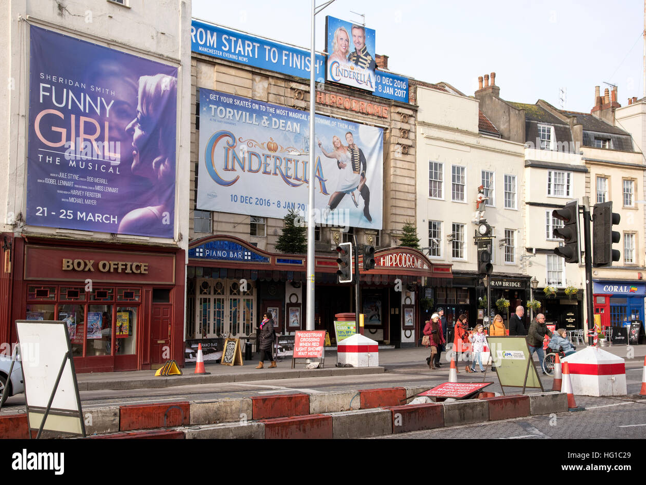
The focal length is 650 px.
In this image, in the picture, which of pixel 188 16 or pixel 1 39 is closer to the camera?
pixel 1 39

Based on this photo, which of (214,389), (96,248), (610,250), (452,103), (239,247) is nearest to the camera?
(610,250)

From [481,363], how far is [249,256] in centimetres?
948

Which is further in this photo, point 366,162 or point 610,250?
point 366,162

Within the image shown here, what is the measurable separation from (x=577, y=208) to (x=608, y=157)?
32534mm

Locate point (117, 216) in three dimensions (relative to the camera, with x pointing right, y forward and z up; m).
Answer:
(-6.29, 19.88, 0.79)

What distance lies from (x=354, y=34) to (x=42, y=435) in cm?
2597

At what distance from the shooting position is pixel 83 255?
19.1m

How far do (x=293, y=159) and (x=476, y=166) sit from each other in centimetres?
1217

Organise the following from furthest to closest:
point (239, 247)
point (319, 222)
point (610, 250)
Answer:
1. point (319, 222)
2. point (239, 247)
3. point (610, 250)

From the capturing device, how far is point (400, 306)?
3143 cm

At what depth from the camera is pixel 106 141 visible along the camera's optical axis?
19.7 meters

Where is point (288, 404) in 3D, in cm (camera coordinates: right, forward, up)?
(-52, 976, -243)

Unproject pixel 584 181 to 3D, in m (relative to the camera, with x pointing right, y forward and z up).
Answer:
(15.88, 39.48, 3.72)

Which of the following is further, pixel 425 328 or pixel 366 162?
pixel 366 162

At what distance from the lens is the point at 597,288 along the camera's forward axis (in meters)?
39.3

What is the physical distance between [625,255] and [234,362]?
29.5 metres

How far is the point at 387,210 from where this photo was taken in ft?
104

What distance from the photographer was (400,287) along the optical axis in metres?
31.0

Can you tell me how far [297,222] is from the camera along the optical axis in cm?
2753

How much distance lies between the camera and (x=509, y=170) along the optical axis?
1455 inches
